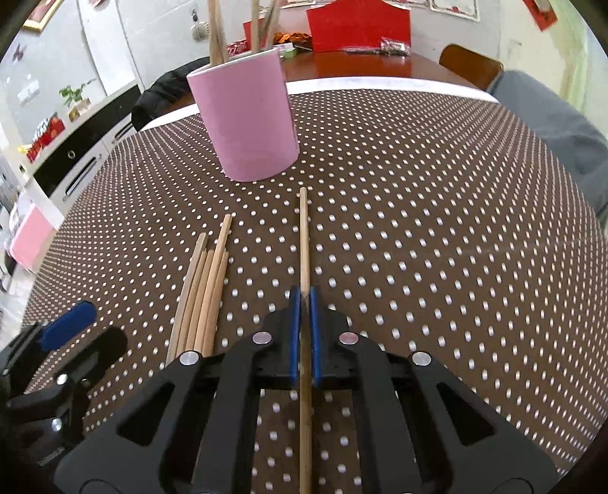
Q: Judge whether the point at x=351, y=355 lies more than 4 in away from the camera. (Y/N)
A: N
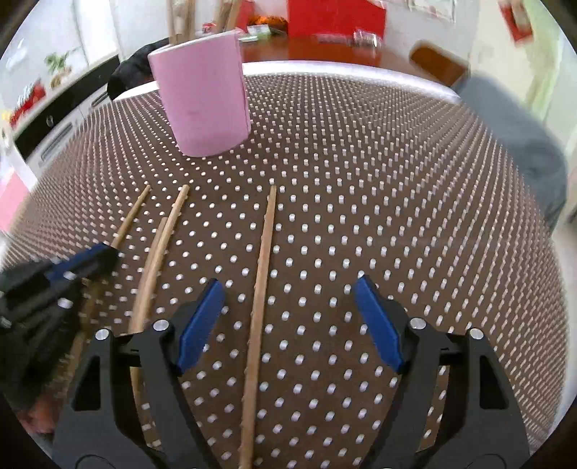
Q: Judge whether the point at x=218, y=70 lies more than 8.4 in away from the camera. (Y/N)
A: N
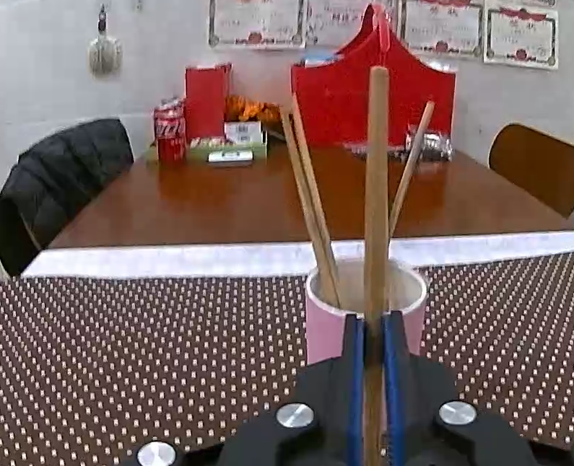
Q: Judge whether the point at x=307, y=97 lies more than 30 in away from the camera. (Y/N)
A: Y
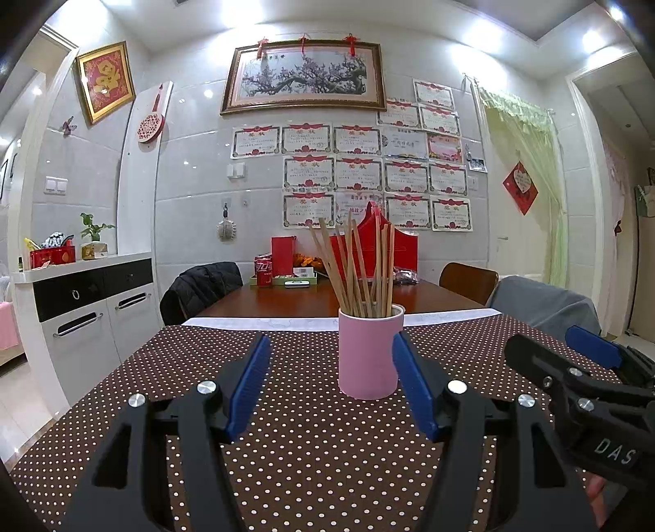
Q: Judge whether the point at x=373, y=389 lies more than 6 in away from the camera. (Y/N)
A: Y
